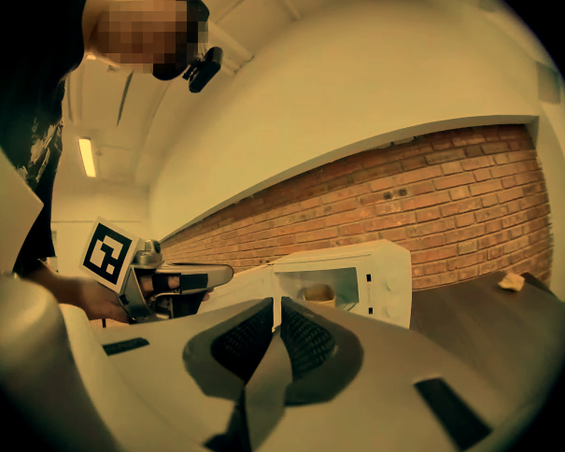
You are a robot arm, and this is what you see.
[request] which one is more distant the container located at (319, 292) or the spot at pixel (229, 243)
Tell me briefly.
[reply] The spot at pixel (229, 243) is further away.
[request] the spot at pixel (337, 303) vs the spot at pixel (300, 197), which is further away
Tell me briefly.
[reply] Farther: the spot at pixel (300, 197)
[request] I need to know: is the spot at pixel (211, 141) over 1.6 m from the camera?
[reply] No.
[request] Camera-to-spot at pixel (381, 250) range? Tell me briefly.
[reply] Its depth is about 0.327 m.
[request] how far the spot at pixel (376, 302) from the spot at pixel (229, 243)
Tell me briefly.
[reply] Roughly 1.045 m in a straight line.
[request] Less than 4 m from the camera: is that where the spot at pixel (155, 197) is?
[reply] Yes.
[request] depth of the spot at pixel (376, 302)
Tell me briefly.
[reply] 0.307 m from the camera.
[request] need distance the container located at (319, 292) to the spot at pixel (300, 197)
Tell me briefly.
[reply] Just about 0.490 m.
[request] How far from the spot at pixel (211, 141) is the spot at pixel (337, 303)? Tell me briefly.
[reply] About 1.422 m apart.
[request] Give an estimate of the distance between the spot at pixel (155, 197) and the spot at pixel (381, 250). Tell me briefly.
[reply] I'd say 3.379 m.
